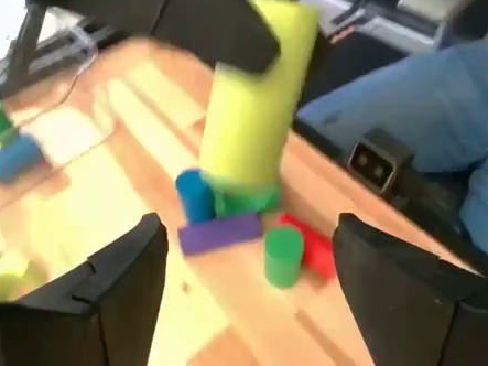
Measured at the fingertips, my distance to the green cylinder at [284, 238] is 16.5 centimetres.
